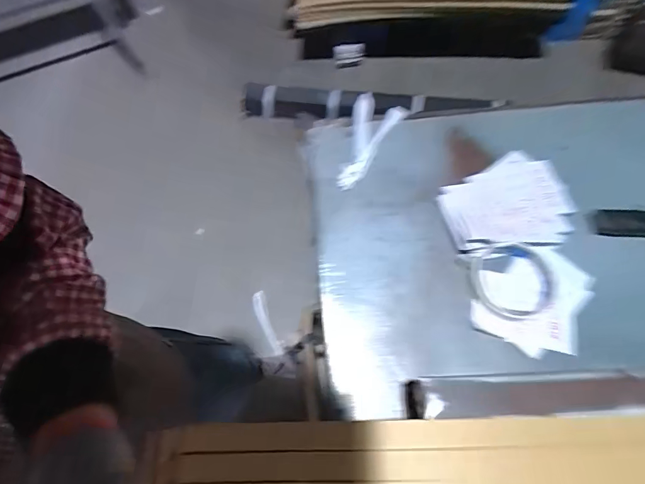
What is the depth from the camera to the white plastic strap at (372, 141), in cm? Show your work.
Edges: (402, 106), (341, 189)
Real size parallel to the image plane ≈ 14.1 cm
Apparent size = √((402 − 341)² + (189 − 106)²) = 103 px
Focal length ≈ 410 px
Distance = focal length × real size ÷ apparent size = 410 × 14.1 ÷ 103 = 56.1 cm
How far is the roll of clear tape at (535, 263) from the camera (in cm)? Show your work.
Edges: (470, 282), (553, 282)
Real size parallel to the image plane ≈ 9.4 cm
Apparent size = 553 − 470 = 83 px
Distance = focal length × real size ÷ apparent size = 410 × 9.4 ÷ 83 = 46.4 cm
